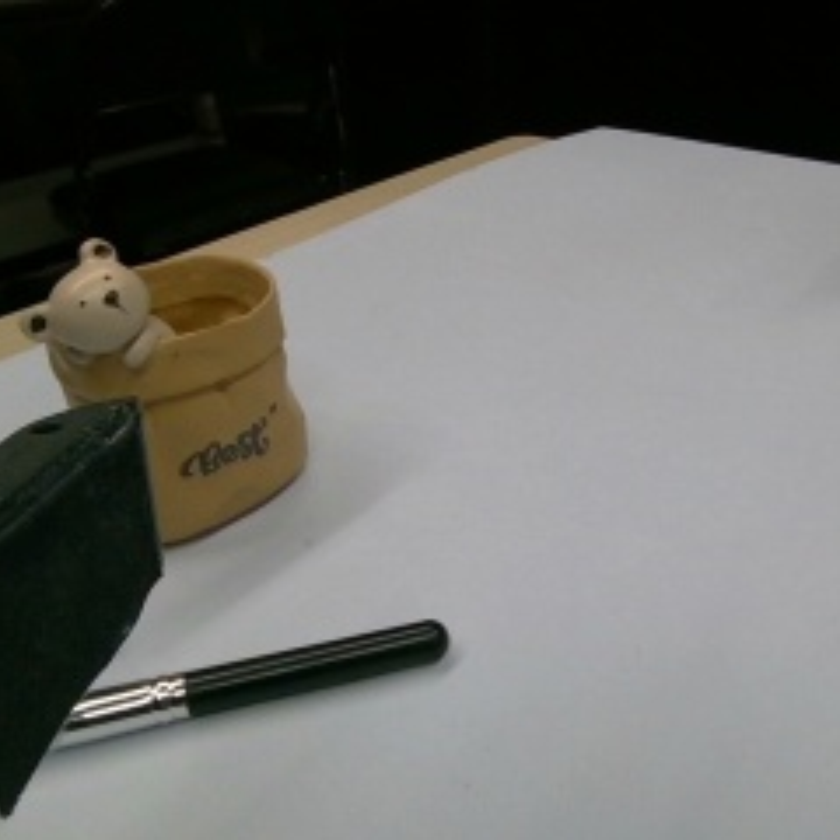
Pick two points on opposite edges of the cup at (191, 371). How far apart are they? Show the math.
Real size ≈ 10.5 cm
Edges: (104, 238), (273, 495)
Size in pixels = √((273 − 104)² + (495 − 238)²) = 308 px
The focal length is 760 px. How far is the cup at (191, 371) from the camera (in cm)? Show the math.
Depth = focal length × real size ÷ size in pixels = 760 × 10.5 ÷ 308 = 25.9 cm
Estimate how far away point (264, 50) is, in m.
1.258
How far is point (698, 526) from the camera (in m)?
0.271
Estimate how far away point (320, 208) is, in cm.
62.7
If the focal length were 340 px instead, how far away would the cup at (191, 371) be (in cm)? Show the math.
Depth = focal length × real size ÷ size in pixels = 340 × 10.5 ÷ 308 = 11.6 cm
